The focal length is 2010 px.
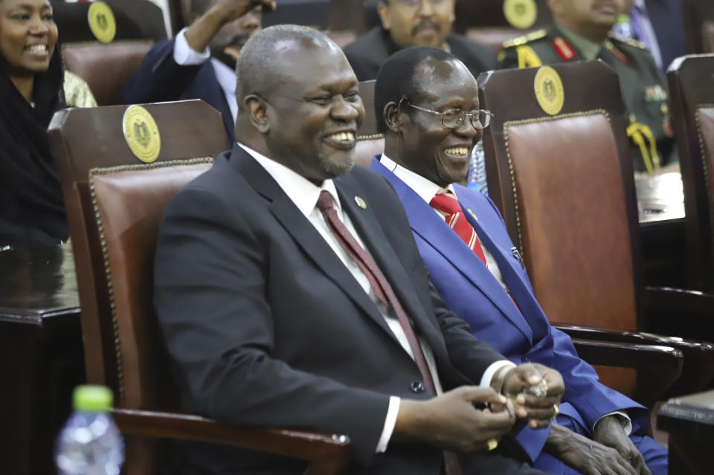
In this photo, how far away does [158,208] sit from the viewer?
10.7 feet

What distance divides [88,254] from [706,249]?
2.42 meters

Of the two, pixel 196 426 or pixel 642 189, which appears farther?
pixel 642 189

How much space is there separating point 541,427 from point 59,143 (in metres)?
0.87

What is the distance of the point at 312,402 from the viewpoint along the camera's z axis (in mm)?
2729

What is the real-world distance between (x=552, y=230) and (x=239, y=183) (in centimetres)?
161

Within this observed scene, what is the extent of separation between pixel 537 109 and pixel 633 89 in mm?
3567

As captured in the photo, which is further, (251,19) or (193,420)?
(251,19)

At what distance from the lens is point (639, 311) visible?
483 centimetres

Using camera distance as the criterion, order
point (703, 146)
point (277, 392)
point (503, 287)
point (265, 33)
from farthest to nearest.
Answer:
point (703, 146) > point (503, 287) > point (265, 33) > point (277, 392)

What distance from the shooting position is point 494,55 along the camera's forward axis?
8.02 metres

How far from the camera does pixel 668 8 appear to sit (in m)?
10.2

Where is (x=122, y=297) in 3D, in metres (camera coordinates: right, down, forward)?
(-0.36, 0.09, 3.07)

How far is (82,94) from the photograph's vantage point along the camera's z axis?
6.21 m

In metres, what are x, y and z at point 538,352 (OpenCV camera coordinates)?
(0.34, 0.22, 3.76)

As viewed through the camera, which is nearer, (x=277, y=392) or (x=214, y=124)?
(x=277, y=392)

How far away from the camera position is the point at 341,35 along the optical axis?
833 cm

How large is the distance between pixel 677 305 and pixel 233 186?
1.92 m

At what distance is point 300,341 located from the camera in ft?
9.55

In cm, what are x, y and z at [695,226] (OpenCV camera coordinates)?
(86, -3, 508)

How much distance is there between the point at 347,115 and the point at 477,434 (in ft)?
1.99

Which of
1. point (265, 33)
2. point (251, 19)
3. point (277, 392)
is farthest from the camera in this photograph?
point (251, 19)

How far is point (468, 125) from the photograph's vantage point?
3.83 metres
